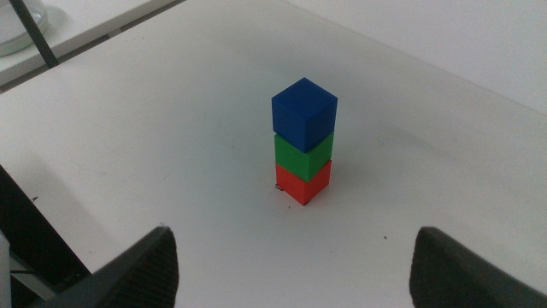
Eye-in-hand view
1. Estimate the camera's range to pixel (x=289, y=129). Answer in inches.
15.9 inches
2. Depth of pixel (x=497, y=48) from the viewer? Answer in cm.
55.9 centimeters
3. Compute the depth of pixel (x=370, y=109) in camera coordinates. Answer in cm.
59.5 centimeters
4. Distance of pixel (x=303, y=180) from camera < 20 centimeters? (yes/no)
no
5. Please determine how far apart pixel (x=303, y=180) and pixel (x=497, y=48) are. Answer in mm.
355 millimeters
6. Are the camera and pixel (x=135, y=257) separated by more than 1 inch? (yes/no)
yes
